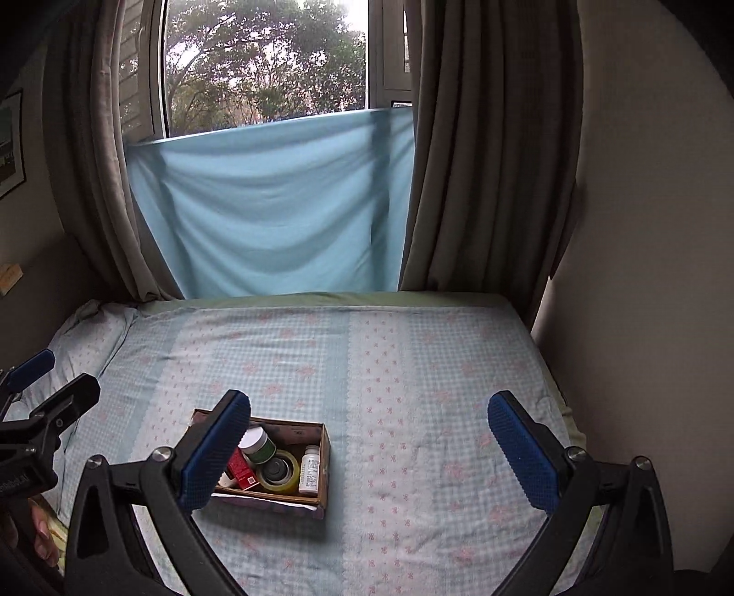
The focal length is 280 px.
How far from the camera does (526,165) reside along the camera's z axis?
0.700 m

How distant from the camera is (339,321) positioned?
875mm

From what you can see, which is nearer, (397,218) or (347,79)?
(347,79)

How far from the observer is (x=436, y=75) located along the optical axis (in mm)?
540

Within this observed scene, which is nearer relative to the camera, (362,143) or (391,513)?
(391,513)

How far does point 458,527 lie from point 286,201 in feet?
3.658

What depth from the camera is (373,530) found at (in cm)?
42.4

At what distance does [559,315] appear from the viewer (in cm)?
91.1

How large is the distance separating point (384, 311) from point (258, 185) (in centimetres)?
65.7

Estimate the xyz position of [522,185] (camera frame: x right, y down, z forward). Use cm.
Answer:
(50.4, -39.8, 74.4)

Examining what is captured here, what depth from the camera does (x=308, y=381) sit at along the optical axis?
70.8 centimetres

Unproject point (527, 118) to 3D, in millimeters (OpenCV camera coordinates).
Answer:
(482, -568, 594)

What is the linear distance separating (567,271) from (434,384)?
2.244 feet

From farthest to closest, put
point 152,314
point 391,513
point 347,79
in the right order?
1. point 152,314
2. point 347,79
3. point 391,513

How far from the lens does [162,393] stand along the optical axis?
0.651m

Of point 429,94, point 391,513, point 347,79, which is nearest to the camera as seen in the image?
point 391,513

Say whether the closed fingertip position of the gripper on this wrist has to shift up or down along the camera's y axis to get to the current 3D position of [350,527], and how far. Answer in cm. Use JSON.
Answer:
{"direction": "down", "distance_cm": 39.1}

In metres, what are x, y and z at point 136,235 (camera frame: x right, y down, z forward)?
(-0.914, -0.291, 0.819)

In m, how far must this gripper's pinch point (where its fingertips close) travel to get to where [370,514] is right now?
0.492

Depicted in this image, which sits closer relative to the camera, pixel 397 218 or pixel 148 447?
pixel 148 447

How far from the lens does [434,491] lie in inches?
19.01

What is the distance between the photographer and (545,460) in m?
0.065

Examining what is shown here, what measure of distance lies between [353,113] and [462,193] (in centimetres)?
45.0

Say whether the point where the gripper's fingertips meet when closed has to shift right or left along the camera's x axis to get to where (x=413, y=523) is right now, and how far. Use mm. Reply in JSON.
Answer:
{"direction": "right", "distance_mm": 92}

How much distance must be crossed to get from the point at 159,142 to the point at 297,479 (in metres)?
1.241

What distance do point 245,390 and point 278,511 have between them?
33.6 cm

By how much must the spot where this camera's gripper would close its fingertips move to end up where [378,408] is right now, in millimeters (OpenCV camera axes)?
(29, 203, 519)
